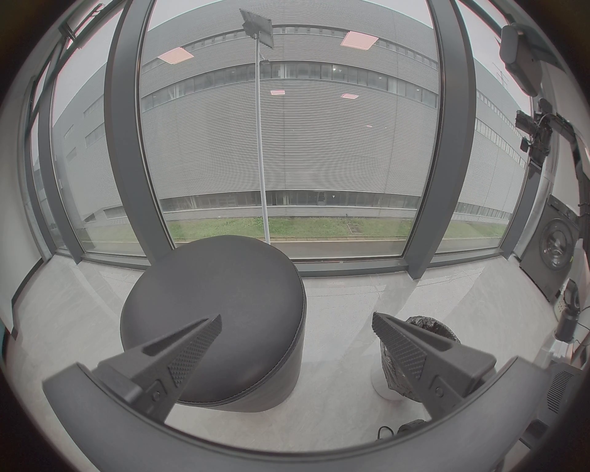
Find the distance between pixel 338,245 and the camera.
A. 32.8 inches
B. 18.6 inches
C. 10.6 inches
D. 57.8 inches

A.

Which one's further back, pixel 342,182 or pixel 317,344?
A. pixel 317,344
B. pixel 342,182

B.

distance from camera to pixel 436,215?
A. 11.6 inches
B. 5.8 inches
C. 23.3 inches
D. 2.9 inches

C.

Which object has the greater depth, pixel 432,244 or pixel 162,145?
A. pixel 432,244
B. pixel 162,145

A.

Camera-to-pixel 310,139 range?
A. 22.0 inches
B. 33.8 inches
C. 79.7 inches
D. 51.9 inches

A.

